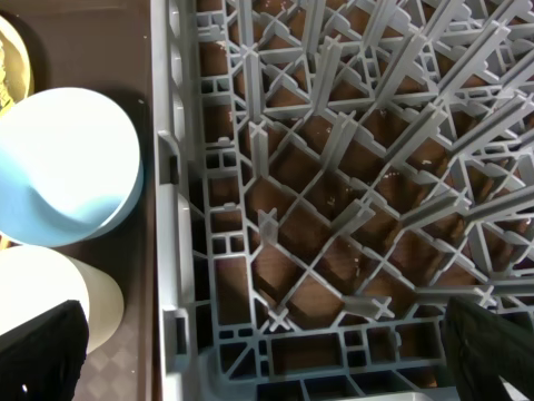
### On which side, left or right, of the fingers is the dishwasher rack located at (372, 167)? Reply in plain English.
Right, as far as I can tell.

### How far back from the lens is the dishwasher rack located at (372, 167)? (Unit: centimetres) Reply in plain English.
29.0cm from the camera.

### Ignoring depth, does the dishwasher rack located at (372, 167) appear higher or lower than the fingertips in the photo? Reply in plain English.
In the photo, the dishwasher rack located at (372, 167) appears higher than the fingertips.

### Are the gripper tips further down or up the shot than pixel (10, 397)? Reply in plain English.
In the shot, the gripper tips appear further up.

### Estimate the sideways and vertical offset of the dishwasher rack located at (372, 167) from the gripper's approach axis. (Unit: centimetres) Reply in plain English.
Go 9.1cm right and 2.6cm down.

